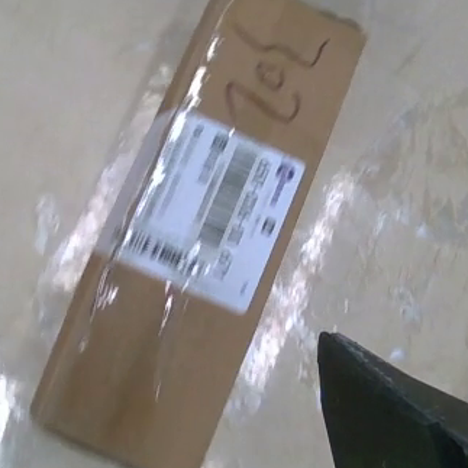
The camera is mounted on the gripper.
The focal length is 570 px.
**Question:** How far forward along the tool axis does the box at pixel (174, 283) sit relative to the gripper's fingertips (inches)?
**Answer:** 3.0 inches

